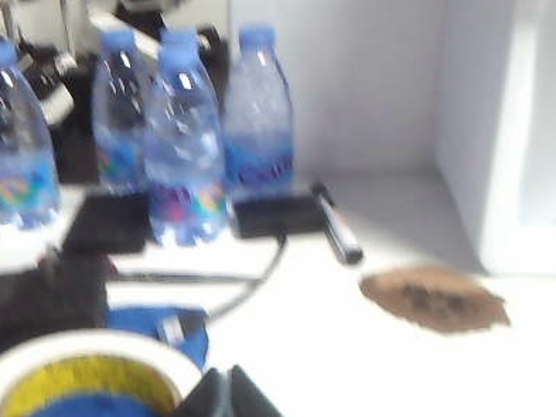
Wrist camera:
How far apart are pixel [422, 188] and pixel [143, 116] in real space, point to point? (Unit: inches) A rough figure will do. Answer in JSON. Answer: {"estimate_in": 11}
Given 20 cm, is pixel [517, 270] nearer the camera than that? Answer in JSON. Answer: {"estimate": false}
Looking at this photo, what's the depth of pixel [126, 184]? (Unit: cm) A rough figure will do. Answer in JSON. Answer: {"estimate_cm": 61}
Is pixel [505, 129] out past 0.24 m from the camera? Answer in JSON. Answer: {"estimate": true}
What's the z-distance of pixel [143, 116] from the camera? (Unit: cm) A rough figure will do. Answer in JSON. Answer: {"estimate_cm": 58}
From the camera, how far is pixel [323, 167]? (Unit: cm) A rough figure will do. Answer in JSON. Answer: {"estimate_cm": 67}
